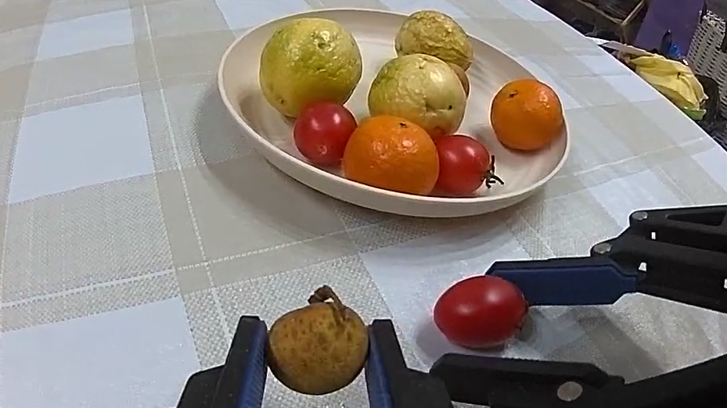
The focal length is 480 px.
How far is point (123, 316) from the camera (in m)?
0.192
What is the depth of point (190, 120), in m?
0.295
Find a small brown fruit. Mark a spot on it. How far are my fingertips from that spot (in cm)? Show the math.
Where the fingertips would meet: pixel (314, 333), depth ≈ 13.1 cm
Small brown fruit: pixel (318, 348), depth ≈ 10.1 cm
Forward = object depth - fingertip depth = 10.1 - 13.1 = -3.0 cm
Right of the fingertips ≈ 0.1 cm
Down from the fingertips ≈ -0.4 cm
Total distance = sqrt(forward^2 + right^2 + down^2) = sqrt((-3.0)^2 + 0.1^2 + (-0.4)^2) = 3.0 cm
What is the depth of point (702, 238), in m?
0.136
